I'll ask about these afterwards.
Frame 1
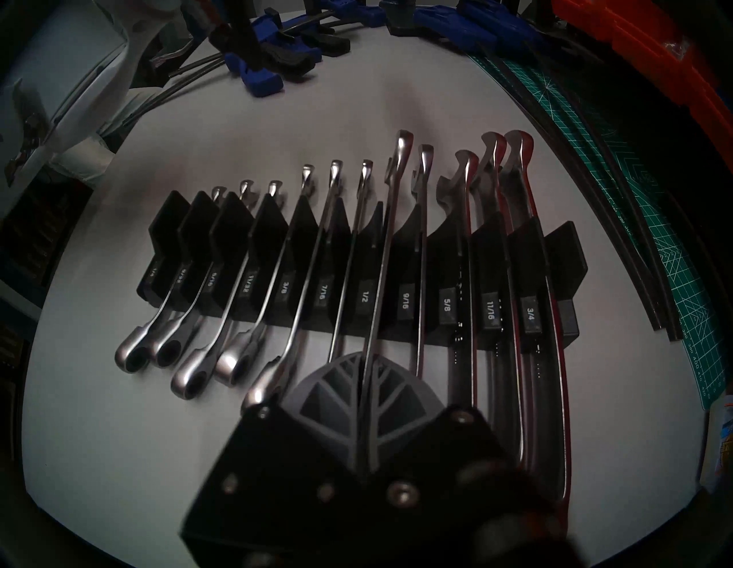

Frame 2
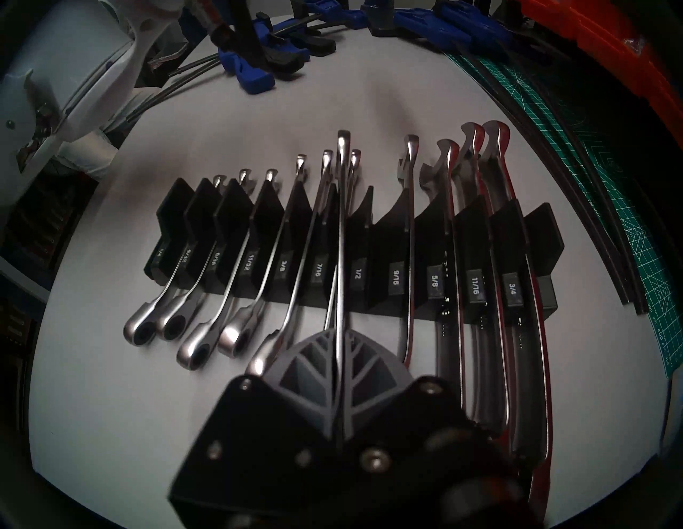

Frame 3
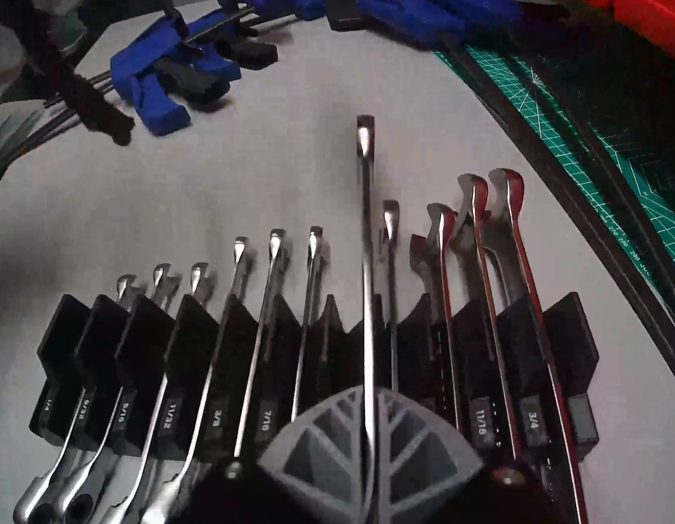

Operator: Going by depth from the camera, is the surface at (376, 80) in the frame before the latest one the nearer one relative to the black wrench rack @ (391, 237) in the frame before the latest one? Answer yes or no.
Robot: No
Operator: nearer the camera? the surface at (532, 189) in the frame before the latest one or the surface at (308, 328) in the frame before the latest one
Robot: The surface at (308, 328) in the frame before the latest one
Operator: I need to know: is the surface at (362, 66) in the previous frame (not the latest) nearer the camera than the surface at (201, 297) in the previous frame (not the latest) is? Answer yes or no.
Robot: No
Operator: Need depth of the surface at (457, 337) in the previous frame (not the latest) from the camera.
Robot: 11.2 centimetres
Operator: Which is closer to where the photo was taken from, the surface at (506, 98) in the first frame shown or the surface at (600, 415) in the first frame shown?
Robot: The surface at (600, 415) in the first frame shown
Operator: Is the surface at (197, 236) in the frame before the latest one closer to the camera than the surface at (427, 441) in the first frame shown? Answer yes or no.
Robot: No
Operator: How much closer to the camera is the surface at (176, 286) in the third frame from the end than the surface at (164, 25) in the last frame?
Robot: 21.7 centimetres
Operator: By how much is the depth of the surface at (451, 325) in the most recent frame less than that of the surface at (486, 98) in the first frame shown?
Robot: 10.5 centimetres
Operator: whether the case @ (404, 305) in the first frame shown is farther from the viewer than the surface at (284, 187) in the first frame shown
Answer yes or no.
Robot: No
